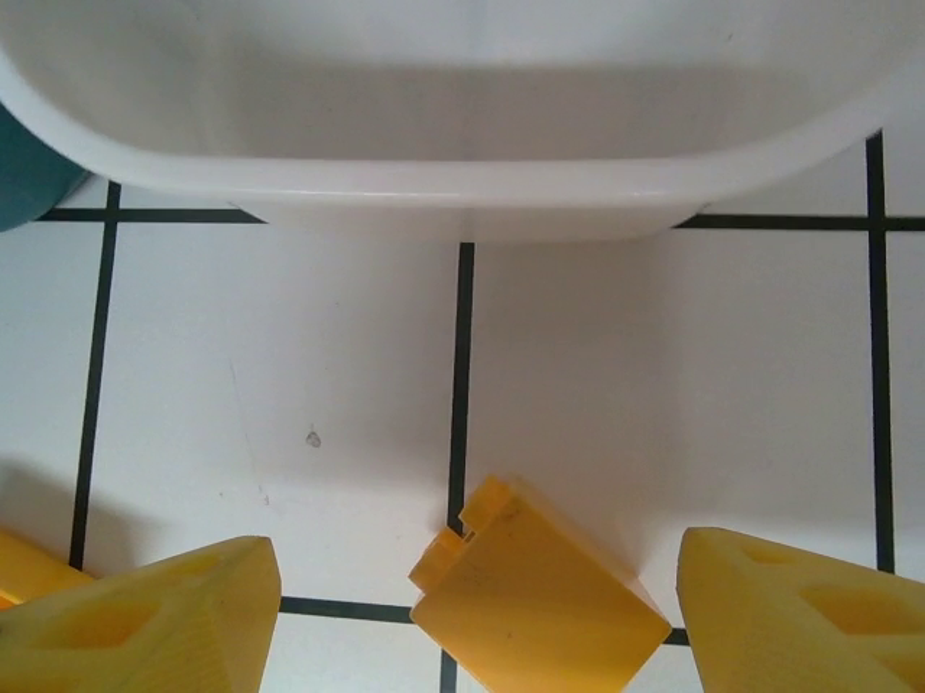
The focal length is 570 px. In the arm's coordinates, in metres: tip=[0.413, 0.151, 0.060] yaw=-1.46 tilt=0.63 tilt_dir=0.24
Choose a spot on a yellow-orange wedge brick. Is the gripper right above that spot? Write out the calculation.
Yellow-orange wedge brick: pixel (532, 589)
Where the gripper would land: (484, 539)
Error right in the image ≈ 0.010 m
Error up in the image ≈ -0.010 m
Image right, in the arm's axes = (cos(yaw), sin(yaw)) = (cos(-1.46), sin(-1.46)) = (0.111, -0.994)
Image up, in the arm's axes = (-sin(yaw), cos(yaw)) = (0.994, 0.111)
Move = error right × image right + error up × image up = 0.010 × (0.111, -0.994) + (-0.010) × (0.994, 0.111) = (-0.009, -0.011) m
Goal = tip + move = (0.413, 0.151) + (-0.009, -0.011) = (0.404, 0.140) m
Length of the move = √((-0.009)² + (-0.011)²) = 0.014 m
Lined up (within 0.02 m)? 0.014 < 0.02, so yes
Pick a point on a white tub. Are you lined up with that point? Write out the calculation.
White tub: pixel (463, 188)
Where the gripper would land: (484, 539)
Error right in the image ≈ 0.001 m
Error up in the image ≈ 0.055 m
Image right, in the arm's axes = (cos(yaw), sin(yaw)) = (cos(-1.46), sin(-1.46)) = (0.111, -0.994)
Image up, in the arm's axes = (-sin(yaw), cos(yaw)) = (0.994, 0.111)
Move = error right × image right + error up × image up = 0.001 × (0.111, -0.994) + 0.055 × (0.994, 0.111) = (0.055, 0.005) m
Goal = tip + move = (0.413, 0.151) + (0.055, 0.005) = (0.468, 0.156) m
Length of the move = √(0.055² + 0.005²) = 0.055 m
Lined up (within 0.02 m)? 0.055 ≥ 0.02, so no
